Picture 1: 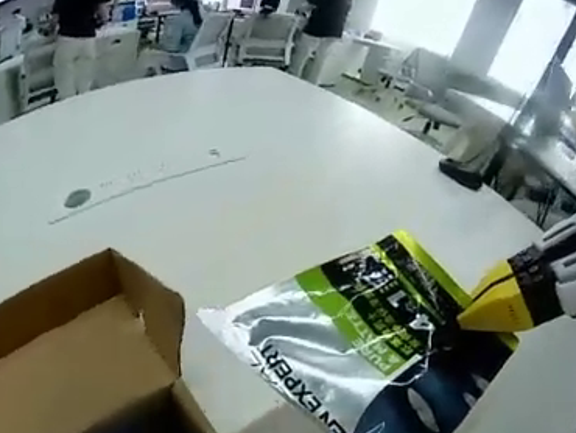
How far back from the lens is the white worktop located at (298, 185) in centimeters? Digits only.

44.8

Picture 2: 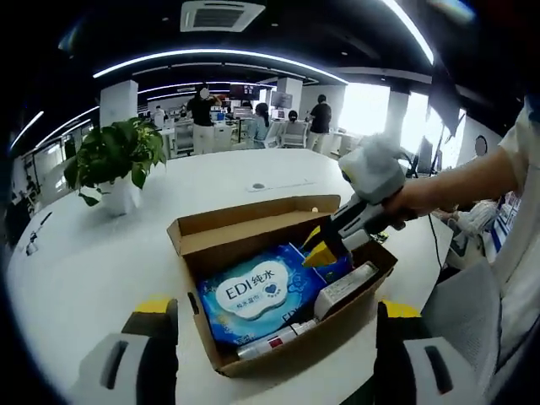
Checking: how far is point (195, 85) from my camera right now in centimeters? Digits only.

436.4

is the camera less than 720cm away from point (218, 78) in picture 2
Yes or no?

yes

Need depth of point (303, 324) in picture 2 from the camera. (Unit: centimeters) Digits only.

20.7

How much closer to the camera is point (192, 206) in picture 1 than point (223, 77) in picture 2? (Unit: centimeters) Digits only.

400.8

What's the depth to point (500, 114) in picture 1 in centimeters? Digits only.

174.3

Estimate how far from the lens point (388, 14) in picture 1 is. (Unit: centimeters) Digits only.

403.3

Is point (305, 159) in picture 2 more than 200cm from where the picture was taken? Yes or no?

no

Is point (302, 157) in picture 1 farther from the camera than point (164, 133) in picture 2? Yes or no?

no

